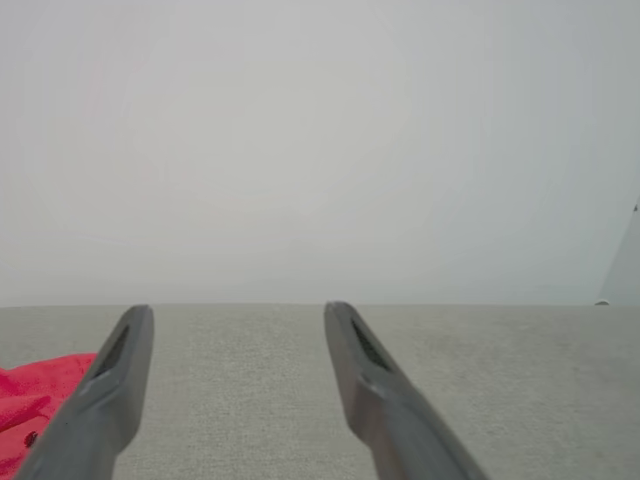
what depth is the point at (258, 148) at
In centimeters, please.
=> About 56.1 cm
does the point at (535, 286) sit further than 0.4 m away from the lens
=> Yep
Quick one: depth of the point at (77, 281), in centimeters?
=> About 54.5 cm
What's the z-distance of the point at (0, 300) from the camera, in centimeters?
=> About 52.0 cm
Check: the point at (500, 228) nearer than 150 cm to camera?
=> Yep
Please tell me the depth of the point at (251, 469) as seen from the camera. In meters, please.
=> About 0.258 m
